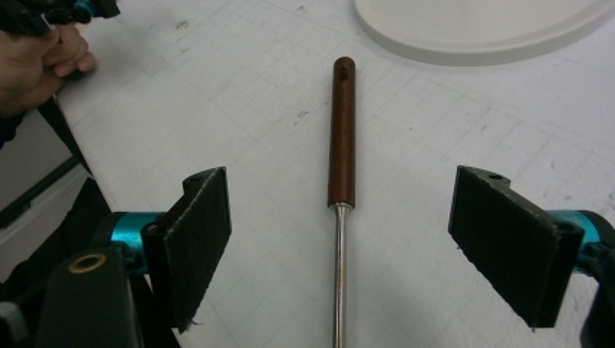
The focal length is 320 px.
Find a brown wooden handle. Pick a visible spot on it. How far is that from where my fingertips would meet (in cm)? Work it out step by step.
Where the fingertips would meet: at (332, 197), depth ~ 11.2 cm
Brown wooden handle: at (343, 106), depth ~ 22.3 cm
Ahead = object depth - fingertip depth = 22.3 - 11.2 = 11.1 cm
Right of the fingertips ~ 1.7 cm
Down from the fingertips ~ -5.6 cm
Straight-line distance = sqrt(ahead**2 + right**2 + down**2) = sqrt(11.1**2 + 1.7**2 + (-5.6)**2) = 12.5 cm
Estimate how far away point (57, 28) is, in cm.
32.6
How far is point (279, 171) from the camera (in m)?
0.228
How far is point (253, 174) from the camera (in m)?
0.233
